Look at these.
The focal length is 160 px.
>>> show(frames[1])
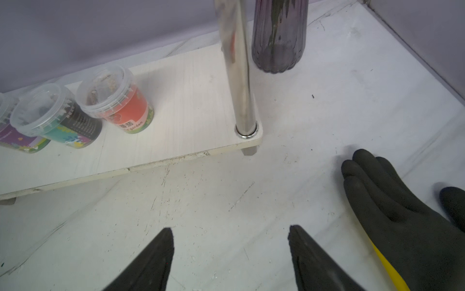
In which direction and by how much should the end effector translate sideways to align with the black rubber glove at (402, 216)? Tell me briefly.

Looks like 18.4 cm right.

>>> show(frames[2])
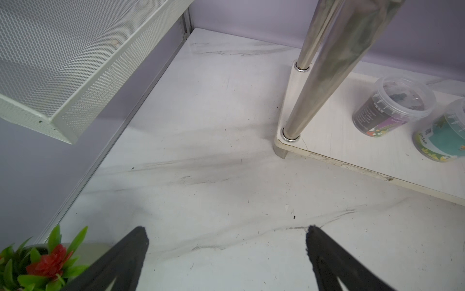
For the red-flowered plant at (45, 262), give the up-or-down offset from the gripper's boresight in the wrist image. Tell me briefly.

Nudge it 6.7 cm down.

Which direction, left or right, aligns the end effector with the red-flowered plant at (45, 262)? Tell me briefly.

Confirmed: left.

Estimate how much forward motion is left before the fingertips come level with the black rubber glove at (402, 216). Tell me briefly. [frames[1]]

Something like 6.2 cm.

